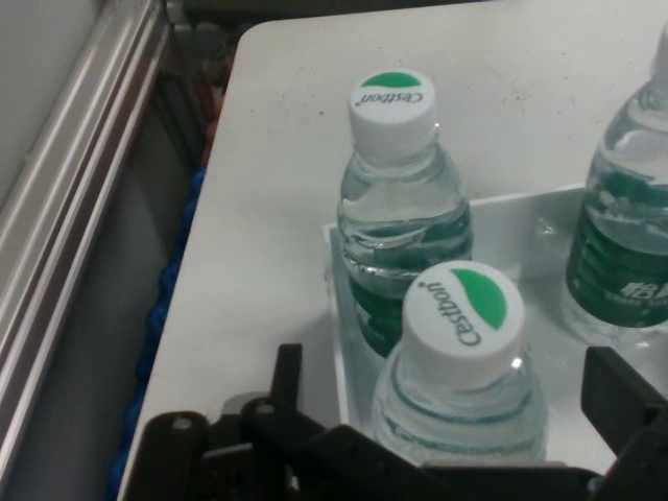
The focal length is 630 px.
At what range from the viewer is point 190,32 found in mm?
802

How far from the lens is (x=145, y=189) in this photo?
870mm

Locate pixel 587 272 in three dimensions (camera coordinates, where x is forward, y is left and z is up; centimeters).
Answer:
(32.1, -12.7, -1.2)

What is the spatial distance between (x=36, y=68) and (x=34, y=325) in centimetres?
29.1

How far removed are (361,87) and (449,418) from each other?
0.12 meters

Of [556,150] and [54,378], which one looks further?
[54,378]

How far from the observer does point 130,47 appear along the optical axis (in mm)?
745

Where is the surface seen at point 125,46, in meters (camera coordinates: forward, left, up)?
(0.743, 0.243, 0.238)

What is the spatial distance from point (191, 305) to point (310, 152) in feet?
0.52

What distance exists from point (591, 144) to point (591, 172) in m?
0.19

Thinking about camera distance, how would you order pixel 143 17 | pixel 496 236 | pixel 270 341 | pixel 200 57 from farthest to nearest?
pixel 200 57 → pixel 143 17 → pixel 270 341 → pixel 496 236

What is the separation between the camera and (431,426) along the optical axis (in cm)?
19.2

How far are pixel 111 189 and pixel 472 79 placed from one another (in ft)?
1.24

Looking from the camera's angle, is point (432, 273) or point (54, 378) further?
point (54, 378)

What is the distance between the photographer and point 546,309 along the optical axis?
378 millimetres

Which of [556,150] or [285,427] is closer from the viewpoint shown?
[285,427]

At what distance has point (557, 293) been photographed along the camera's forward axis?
1.257 feet

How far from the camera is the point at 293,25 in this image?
62.1 cm

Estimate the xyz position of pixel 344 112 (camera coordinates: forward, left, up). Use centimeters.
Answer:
(52.8, -0.9, 11.5)

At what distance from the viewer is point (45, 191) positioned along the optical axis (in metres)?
0.60

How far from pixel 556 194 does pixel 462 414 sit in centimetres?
18.8

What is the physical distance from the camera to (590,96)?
0.49 metres

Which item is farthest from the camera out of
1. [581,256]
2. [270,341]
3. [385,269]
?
[270,341]
